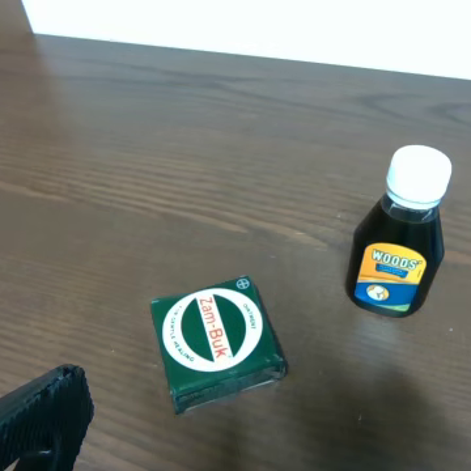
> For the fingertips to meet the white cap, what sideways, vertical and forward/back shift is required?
Right by 7.2 cm, up by 1.0 cm, forward by 13.8 cm.
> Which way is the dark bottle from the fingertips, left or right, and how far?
Right by 6.6 cm.
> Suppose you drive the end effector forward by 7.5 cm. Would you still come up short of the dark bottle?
Yes.
